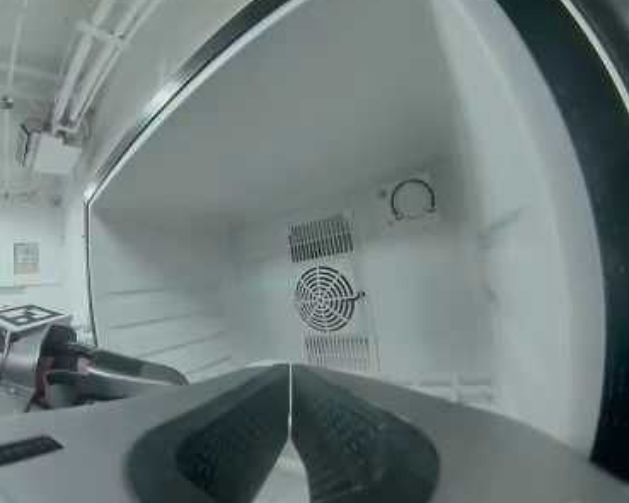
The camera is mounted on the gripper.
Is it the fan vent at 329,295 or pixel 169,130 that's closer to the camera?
pixel 169,130
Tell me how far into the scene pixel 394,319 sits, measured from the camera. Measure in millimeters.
271 mm
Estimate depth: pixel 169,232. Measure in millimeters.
322 mm
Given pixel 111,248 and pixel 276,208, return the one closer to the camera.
pixel 111,248
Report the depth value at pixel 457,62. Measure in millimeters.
78 mm
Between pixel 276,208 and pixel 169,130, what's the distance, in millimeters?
207 mm
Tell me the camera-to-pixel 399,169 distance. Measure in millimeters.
260 mm
